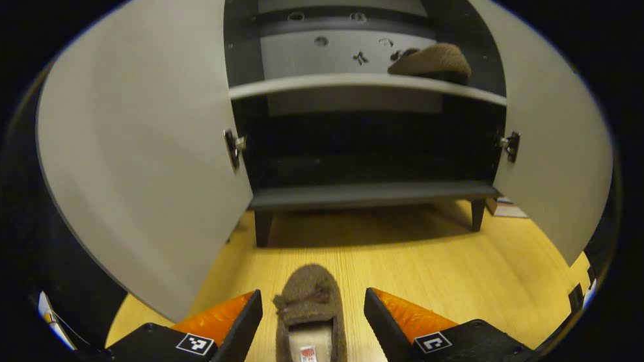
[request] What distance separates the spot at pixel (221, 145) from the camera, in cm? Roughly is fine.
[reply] About 24 centimeters.
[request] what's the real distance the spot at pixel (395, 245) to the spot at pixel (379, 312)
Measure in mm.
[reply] Close to 276 millimeters.
